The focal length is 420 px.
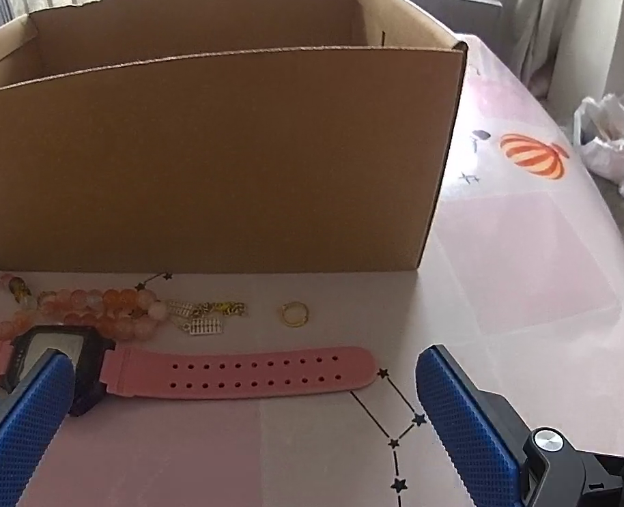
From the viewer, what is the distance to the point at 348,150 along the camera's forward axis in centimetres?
15.1

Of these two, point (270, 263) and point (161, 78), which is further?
point (270, 263)

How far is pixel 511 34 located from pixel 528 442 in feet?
5.250

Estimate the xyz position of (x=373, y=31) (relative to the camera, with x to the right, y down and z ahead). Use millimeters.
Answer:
(43, -138, 237)

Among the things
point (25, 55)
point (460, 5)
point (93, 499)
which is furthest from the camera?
point (460, 5)

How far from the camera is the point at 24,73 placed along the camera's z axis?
0.261 m

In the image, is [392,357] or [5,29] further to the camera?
[5,29]

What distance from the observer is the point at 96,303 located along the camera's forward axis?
175 millimetres

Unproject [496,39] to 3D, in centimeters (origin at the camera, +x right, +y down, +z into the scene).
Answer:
(62.0, -66.6, 113.0)

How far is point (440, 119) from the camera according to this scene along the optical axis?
14.0 cm

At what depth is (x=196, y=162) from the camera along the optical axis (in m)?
0.155

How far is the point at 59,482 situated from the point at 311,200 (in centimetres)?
15.0

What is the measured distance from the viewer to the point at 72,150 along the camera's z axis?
0.459 feet

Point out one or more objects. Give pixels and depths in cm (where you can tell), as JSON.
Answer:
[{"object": "charm", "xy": [209, 323], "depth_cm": 17.6}, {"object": "open brown cardboard box", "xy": [181, 165], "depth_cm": 15.5}, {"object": "gold ring", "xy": [294, 313]}, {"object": "black case", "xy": [89, 370], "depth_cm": 14.5}]

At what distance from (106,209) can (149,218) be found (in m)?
0.019

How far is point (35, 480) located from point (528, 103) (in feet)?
1.495

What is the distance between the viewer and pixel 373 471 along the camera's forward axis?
132mm

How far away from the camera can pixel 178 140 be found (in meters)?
0.147
